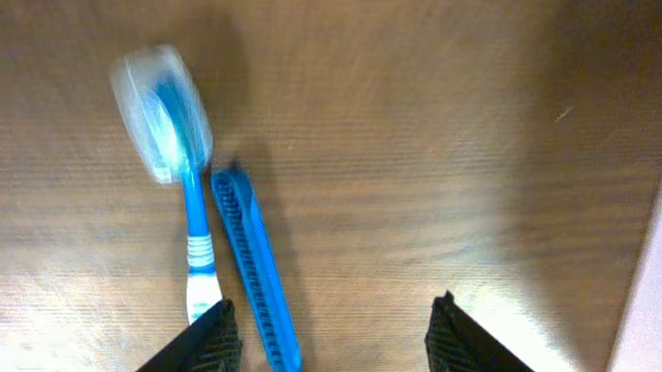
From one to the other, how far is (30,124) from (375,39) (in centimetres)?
11.9

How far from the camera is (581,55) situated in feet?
0.455

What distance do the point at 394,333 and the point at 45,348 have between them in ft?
0.455

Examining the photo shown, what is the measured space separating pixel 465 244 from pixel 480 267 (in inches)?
0.49

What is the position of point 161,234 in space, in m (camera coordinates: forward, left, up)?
(0.150, 0.062, -0.018)

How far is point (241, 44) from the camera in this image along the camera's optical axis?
0.434 ft

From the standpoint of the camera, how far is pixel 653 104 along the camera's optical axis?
0.145 meters

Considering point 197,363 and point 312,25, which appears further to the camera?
point 312,25

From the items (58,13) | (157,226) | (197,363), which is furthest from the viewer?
(157,226)

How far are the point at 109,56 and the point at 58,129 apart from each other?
0.102 feet

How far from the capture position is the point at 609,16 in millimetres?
135

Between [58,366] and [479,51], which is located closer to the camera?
[479,51]

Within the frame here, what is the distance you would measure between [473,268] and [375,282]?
0.039 metres

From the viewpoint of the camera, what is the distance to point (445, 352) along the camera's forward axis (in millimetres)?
82

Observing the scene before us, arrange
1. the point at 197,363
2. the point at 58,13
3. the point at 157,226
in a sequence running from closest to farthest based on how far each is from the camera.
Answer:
the point at 197,363 < the point at 58,13 < the point at 157,226

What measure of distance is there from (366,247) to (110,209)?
0.309 ft

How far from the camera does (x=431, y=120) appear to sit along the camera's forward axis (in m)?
0.143

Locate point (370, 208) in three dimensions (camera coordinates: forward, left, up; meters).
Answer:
(0.151, -0.015, -0.008)

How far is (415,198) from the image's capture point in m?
0.151

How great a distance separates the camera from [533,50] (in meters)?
0.138

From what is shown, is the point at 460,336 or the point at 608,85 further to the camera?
the point at 608,85

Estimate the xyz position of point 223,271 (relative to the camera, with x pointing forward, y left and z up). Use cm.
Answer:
(15.6, 4.1, -3.2)

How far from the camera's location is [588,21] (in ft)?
0.445
